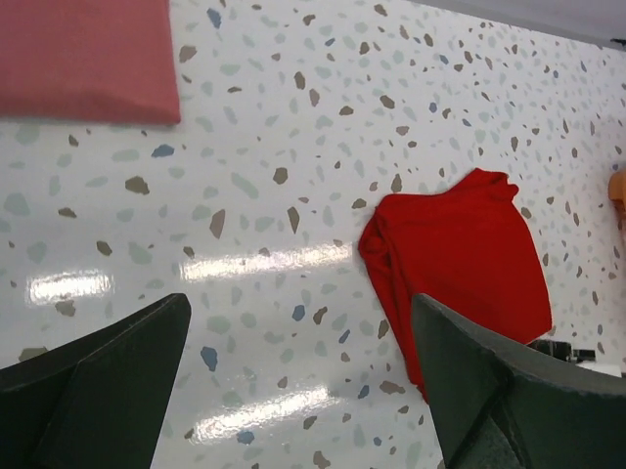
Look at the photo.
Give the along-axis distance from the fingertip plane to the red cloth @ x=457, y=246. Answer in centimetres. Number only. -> 21.1
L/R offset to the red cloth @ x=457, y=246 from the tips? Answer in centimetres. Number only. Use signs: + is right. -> 17.3
